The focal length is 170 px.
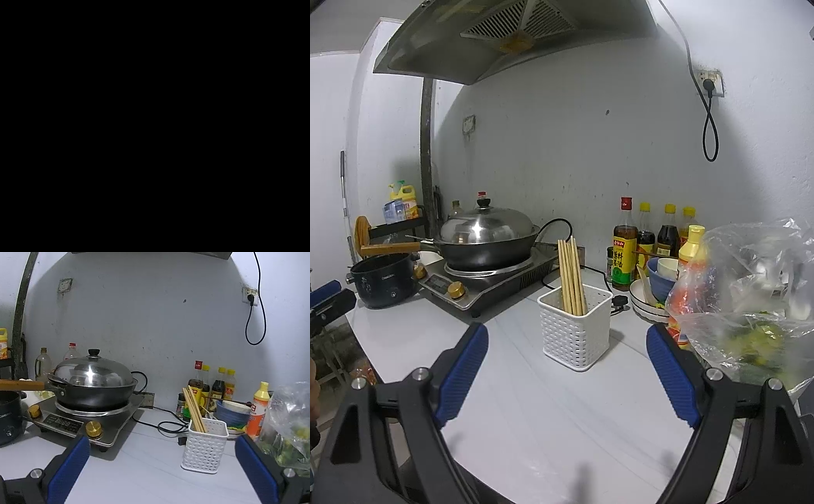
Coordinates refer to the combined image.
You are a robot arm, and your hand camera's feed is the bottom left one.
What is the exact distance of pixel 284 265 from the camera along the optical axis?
641 millimetres

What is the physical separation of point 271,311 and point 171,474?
88.4 centimetres

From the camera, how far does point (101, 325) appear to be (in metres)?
0.821

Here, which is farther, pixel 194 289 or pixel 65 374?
pixel 194 289

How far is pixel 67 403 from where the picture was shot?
18.31 inches

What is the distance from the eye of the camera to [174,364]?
0.808 m

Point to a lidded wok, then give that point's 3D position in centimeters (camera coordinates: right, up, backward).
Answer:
(92, 382), at (-18.0, -1.2, -47.0)

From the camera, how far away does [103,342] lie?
0.831 meters

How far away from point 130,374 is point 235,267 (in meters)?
0.767

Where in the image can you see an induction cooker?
(96, 418)

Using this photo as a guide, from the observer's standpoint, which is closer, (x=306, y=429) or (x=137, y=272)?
(x=306, y=429)

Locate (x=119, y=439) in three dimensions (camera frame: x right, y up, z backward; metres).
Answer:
(-0.114, -0.195, -0.514)

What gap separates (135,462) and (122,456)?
1.74 inches

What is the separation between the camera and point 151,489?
316mm

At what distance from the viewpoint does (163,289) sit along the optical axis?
0.760m

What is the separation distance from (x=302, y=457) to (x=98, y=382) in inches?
24.27

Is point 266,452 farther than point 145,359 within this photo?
No

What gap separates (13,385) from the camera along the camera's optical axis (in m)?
0.309

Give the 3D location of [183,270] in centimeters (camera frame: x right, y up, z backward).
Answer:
(13.5, 54.0, -73.3)
